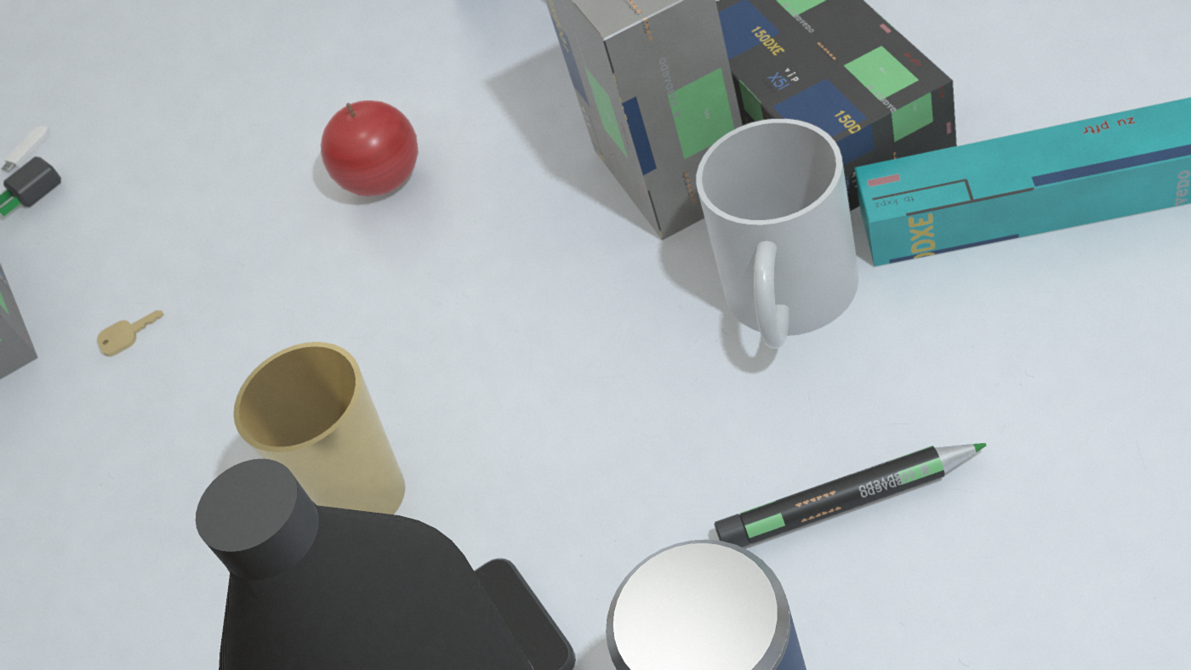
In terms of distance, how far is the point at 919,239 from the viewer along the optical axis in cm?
78.7

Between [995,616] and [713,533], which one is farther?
[713,533]

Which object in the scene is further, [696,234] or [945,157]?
[696,234]

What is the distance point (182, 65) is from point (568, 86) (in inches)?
12.44

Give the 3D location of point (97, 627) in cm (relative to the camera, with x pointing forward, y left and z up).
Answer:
(77.4, 26.7, -15.7)

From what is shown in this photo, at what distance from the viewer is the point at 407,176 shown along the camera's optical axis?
0.920m

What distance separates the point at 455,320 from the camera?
852 millimetres

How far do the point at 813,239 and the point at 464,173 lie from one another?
0.283 metres

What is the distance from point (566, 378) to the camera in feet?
2.641

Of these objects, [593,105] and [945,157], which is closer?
[945,157]

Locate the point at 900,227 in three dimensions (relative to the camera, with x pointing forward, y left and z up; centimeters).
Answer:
(77.9, -16.5, 5.8)

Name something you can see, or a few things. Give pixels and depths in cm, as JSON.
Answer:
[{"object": "marker", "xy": [842, 494], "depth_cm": 70.0}, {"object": "cup", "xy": [309, 407], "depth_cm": 76.3}]

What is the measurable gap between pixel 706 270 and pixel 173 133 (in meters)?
0.428

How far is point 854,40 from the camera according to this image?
2.735 feet

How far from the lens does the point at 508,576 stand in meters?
0.724

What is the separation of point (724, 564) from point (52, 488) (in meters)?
0.453

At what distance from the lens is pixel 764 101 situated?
82.0 centimetres

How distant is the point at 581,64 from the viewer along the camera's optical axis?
81.6 centimetres
